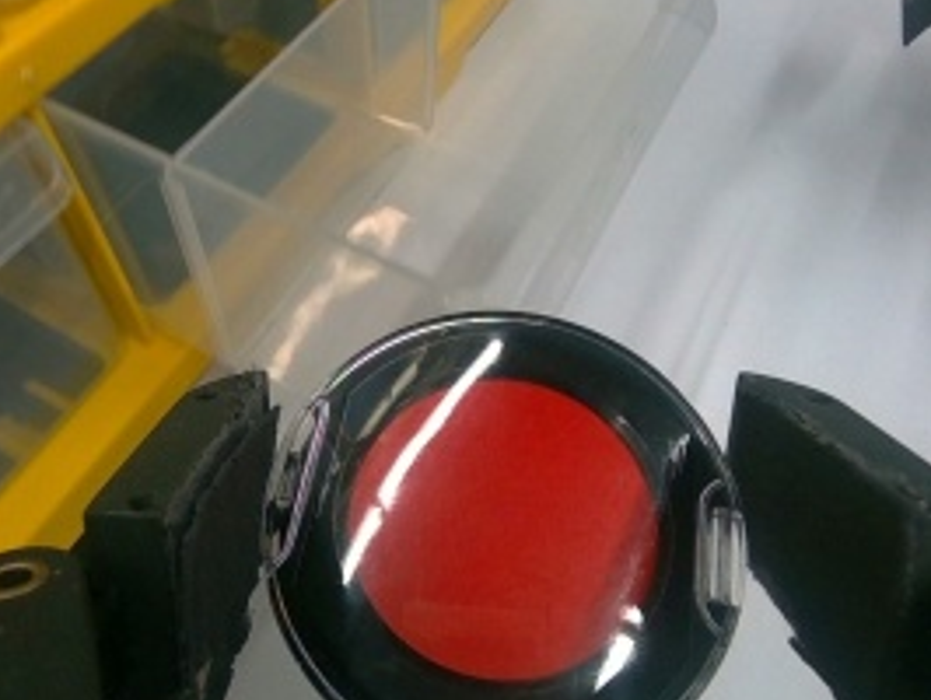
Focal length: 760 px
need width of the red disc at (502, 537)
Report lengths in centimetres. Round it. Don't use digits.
three centimetres
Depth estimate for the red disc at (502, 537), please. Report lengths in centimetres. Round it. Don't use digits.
eight centimetres
